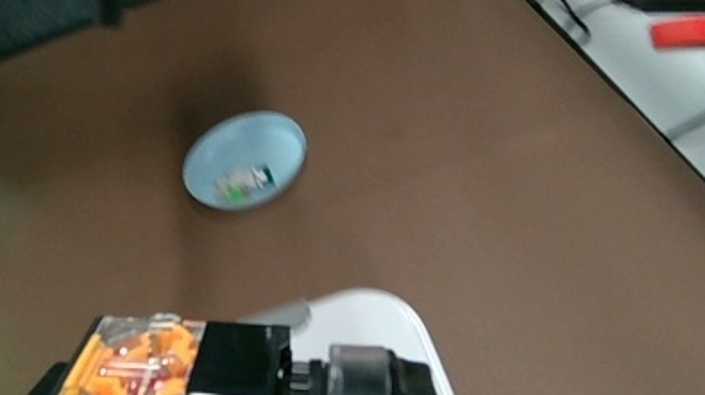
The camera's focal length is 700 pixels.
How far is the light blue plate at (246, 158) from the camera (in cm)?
99.6
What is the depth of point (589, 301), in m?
0.70
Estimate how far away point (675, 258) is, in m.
0.70
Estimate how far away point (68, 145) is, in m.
1.20
